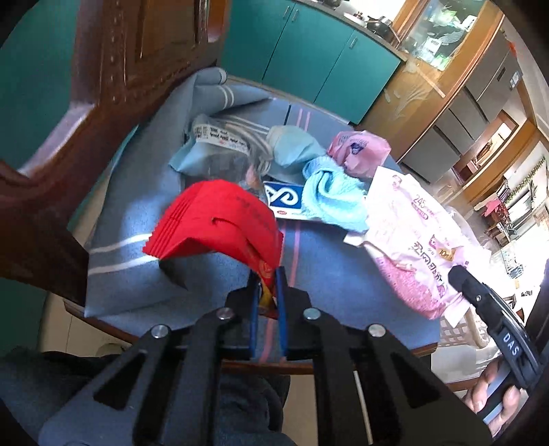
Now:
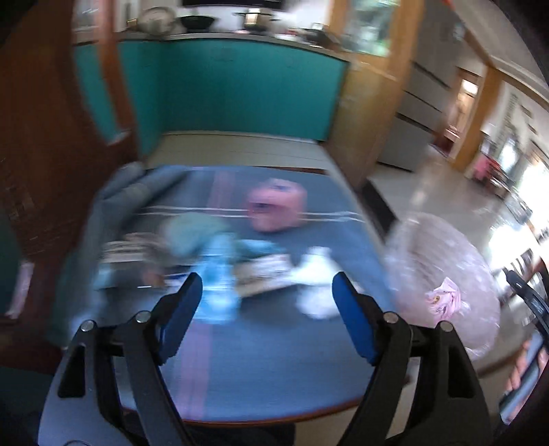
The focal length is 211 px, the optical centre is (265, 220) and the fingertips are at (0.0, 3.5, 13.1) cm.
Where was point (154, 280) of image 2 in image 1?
[253, 181]
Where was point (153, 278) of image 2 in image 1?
[253, 178]
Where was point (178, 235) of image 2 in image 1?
[280, 142]
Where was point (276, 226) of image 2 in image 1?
[359, 171]
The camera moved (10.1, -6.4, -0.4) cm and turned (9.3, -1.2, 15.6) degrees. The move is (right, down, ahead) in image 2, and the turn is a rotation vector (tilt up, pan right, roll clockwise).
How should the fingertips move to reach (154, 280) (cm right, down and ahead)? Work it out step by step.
Match in image 1: (253, 181)
Lens distortion: too large to triangulate
Estimated depth ~ 18.9 cm
Right of the camera ~ -11.5 cm
Down from the camera ~ 6.1 cm
Offset = (right, down, depth) - fingertips = (-11.5, 6.1, 18.9) - (0.0, 3.5, 13.1) = (-11.5, 2.6, 5.8) cm
Is that point where the fingertips would close? no
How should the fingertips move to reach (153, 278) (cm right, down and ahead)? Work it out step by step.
Match in image 1: (253, 178)
Lens distortion: too large to triangulate
Estimated depth ~ 19.0 cm
Right of the camera ~ -11.5 cm
Down from the camera ~ 6.0 cm
Offset = (right, down, depth) - fingertips = (-11.5, 6.0, 19.0) - (0.0, 3.5, 13.1) = (-11.5, 2.5, 5.9) cm
Is that point where the fingertips would close? no
